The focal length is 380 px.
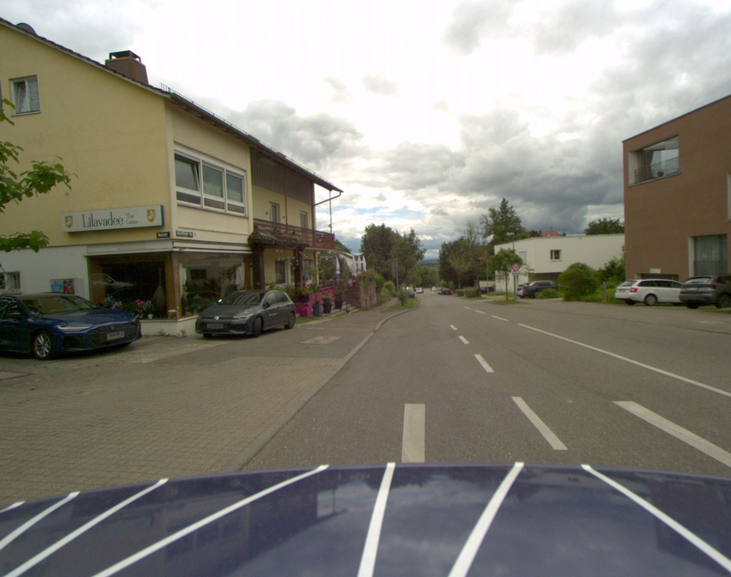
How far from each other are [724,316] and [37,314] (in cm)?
2230

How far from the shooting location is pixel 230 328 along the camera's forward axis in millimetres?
10999

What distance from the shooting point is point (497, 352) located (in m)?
8.47

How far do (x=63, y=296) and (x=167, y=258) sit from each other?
3.53 m

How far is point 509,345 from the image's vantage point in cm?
933

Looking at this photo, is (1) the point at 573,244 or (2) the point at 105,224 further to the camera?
(1) the point at 573,244

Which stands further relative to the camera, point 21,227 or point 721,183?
point 721,183

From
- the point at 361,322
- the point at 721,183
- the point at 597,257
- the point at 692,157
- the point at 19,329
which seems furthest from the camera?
the point at 597,257

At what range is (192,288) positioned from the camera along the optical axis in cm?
1674

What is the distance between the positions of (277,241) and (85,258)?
659 cm

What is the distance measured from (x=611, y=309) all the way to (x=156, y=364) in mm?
20391

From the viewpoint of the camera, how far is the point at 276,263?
20.7m

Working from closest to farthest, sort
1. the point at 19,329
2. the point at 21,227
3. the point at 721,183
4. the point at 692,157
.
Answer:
the point at 19,329
the point at 21,227
the point at 721,183
the point at 692,157

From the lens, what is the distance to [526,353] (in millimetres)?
8180

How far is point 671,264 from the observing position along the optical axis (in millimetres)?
22582

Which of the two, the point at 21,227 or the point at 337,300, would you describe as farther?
the point at 337,300

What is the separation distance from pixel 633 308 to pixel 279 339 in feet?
58.4

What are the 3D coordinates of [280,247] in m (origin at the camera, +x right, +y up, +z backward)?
(-3.78, 1.86, -17.33)

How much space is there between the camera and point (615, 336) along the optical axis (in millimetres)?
10464

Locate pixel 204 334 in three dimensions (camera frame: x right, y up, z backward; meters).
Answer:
(-4.50, -1.28, -11.16)

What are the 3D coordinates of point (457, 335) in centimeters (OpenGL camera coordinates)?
(287, -145, -1159)

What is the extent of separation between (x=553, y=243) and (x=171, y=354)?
4854 centimetres

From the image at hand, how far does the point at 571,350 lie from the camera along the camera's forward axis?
8.48 m
